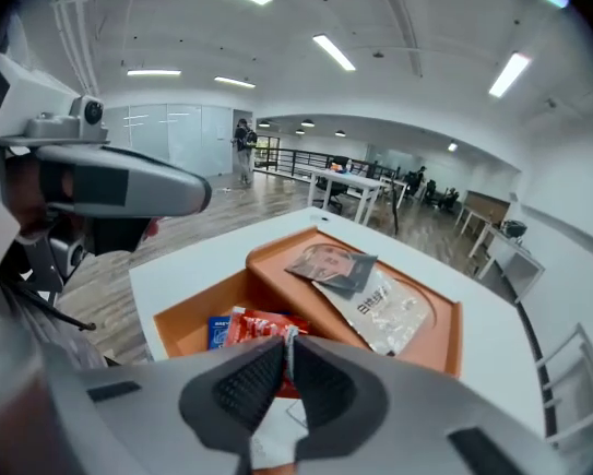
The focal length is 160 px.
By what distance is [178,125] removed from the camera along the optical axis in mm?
3495

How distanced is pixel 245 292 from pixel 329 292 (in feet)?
0.360

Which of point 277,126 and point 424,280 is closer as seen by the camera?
point 424,280

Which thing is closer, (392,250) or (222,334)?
(222,334)

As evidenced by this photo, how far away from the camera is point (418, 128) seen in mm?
2863

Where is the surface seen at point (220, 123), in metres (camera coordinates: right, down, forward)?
(-2.317, -3.575, 4.370)

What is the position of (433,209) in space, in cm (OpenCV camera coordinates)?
(479.1, -109.9, 489.3)

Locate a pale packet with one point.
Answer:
[273,441]

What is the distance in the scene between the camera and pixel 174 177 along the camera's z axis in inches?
2.83

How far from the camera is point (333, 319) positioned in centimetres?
13.0

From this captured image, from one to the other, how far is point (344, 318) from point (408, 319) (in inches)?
2.52

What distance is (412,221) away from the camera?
10.857ft

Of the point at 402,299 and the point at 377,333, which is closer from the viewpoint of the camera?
the point at 377,333

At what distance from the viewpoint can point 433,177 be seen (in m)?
4.138

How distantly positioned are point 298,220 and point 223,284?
1.195 feet

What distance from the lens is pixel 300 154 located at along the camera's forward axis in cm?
505.5

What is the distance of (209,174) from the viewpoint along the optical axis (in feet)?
15.568

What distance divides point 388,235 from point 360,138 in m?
3.624
